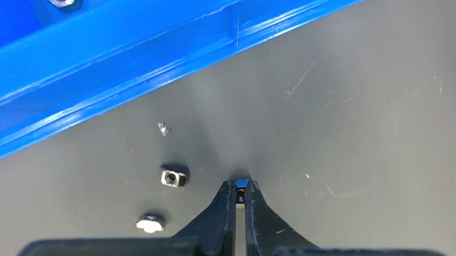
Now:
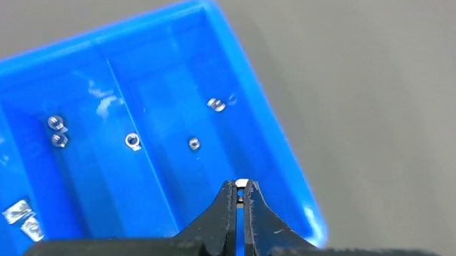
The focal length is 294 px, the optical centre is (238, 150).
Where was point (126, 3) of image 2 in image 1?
out of view
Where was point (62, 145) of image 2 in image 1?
out of view
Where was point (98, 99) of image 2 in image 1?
out of view
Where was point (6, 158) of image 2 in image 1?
out of view
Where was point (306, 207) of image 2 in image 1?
out of view
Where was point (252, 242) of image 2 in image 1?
on the gripper
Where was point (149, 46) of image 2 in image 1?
out of view
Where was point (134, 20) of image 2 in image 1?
out of view
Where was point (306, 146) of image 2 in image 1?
out of view
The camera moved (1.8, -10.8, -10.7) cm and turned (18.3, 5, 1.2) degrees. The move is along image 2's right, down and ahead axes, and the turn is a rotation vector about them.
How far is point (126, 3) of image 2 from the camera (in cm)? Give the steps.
Match in image 1: out of view, so can't triangulate
Depth ≈ 30.3 cm
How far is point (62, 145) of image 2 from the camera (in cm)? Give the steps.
Match in image 1: out of view, so can't triangulate
Depth ≈ 26.1 cm
